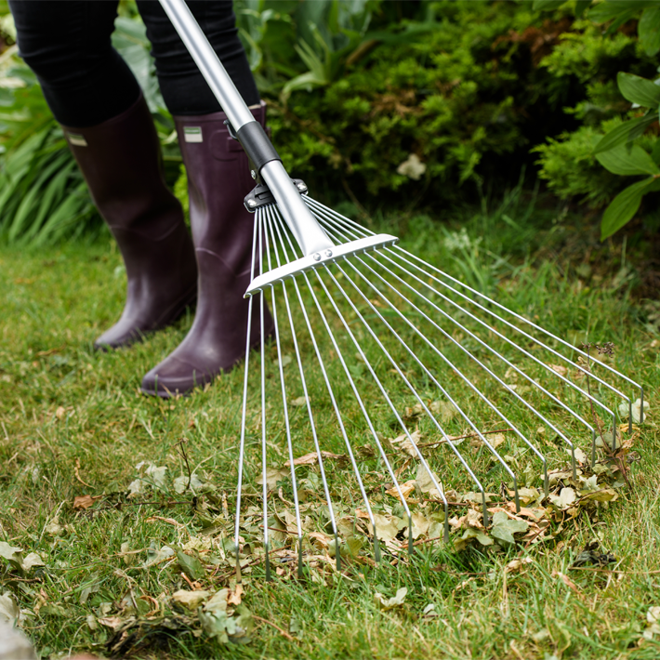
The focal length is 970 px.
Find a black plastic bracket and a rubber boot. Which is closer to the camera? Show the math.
Black plastic bracket: pixel (267, 196), depth ≈ 103.5 cm
Rubber boot: pixel (215, 258), depth ≈ 124.0 cm
Comparison: 103.5 < 124.0
Closer: black plastic bracket
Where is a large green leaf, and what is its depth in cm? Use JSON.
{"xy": [624, 207], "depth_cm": 114.5}
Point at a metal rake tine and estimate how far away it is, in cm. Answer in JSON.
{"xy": [283, 393], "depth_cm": 87.8}
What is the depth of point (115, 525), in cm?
96.4
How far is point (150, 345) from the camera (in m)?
1.37
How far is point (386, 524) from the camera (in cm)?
92.1
